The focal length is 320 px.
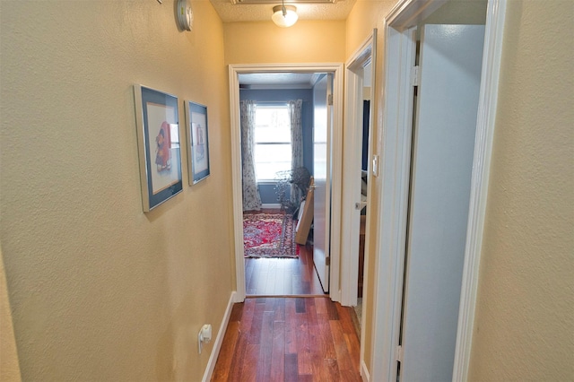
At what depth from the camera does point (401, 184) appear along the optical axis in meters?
1.60

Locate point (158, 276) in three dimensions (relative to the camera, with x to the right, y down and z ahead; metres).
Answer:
(-0.49, 0.33, 1.24)

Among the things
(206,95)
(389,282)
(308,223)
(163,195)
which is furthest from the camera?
(308,223)

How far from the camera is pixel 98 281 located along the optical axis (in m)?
0.85

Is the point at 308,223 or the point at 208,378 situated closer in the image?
the point at 208,378

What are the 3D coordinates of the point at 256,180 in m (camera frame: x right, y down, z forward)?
(-0.60, -0.20, 6.25)

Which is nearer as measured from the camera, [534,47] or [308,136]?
[534,47]

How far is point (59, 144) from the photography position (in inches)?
27.8

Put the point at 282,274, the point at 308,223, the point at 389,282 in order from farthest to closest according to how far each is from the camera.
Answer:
1. the point at 308,223
2. the point at 282,274
3. the point at 389,282

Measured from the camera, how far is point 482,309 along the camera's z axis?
82cm

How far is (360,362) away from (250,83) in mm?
4921

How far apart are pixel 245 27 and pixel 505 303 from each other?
98.9 inches

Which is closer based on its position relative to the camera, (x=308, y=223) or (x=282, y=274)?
(x=282, y=274)

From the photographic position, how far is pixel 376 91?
1762 mm

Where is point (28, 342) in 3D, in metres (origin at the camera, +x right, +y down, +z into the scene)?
(-0.49, 0.29, 0.61)

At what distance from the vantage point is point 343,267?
9.16 feet

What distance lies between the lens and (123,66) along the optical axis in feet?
3.25

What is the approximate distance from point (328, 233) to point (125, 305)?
2124mm

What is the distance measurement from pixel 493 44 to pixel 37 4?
98 cm

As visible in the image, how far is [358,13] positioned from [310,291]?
2371 mm

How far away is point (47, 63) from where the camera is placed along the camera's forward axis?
67 cm

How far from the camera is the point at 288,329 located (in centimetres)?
255

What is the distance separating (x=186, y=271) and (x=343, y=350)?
139cm
